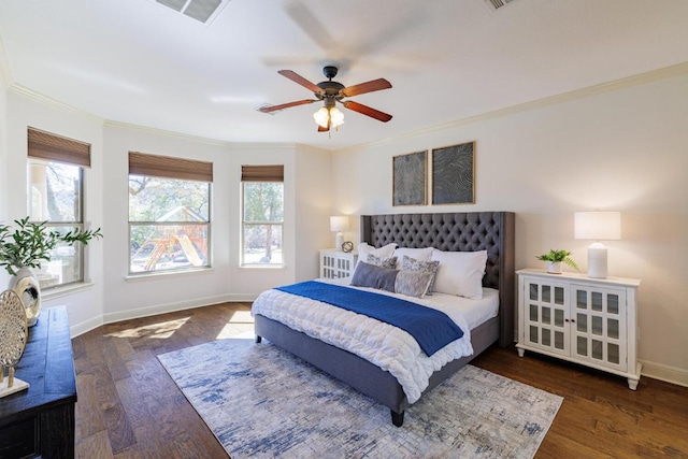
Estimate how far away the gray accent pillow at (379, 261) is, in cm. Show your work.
Opposite edges: (366, 259), (396, 263)
Physical size ≈ 38.1 cm
Size in pixels = √((396 - 366)² + (263 - 259)²) = 30 px
Focal length ≈ 310 px
Depth = focal length · physical size / size in pixels = 310 · 38.1 / 30 = 393.7 cm
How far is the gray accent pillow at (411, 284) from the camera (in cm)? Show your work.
Opposite edges: (394, 282), (432, 282)
Physical size ≈ 39.1 cm
Size in pixels = 432 - 394 = 38 px
Depth = focal length · physical size / size in pixels = 310 · 39.1 / 38 = 319.0 cm
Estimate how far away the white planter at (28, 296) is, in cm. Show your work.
Opposite edges: (11, 276), (36, 323)
Physical size ≈ 34.2 cm
Size in pixels = √((36 - 11)² + (323 - 276)²) = 53 px
Depth = focal length · physical size / size in pixels = 310 · 34.2 / 53 = 200.0 cm
